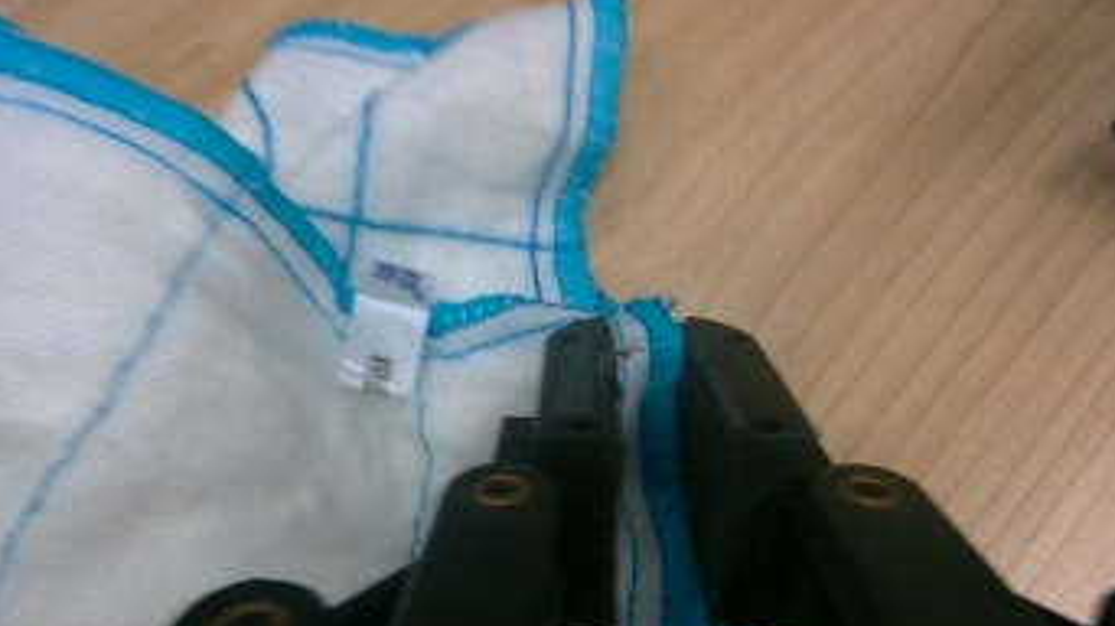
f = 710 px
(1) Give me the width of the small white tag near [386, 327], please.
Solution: roughly 0.014 meters
